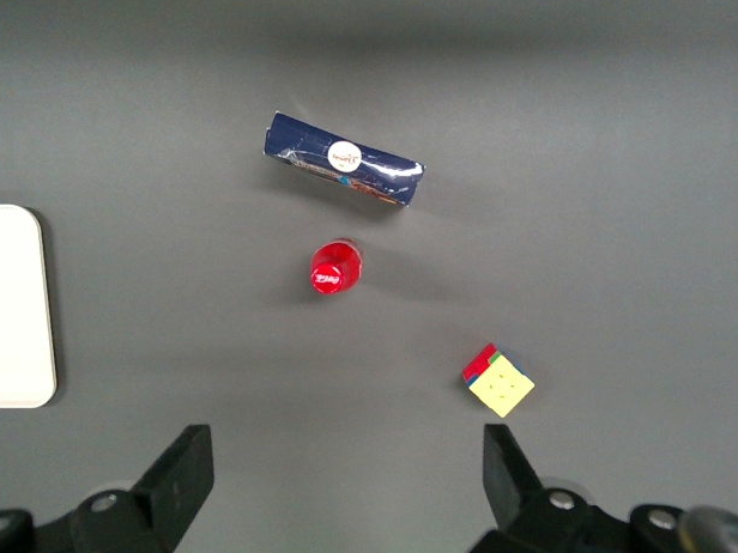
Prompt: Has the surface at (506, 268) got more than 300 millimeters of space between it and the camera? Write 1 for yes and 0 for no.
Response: 1

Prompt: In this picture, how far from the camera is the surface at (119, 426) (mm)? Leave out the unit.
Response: 621

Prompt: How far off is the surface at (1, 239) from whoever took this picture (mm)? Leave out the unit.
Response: 588

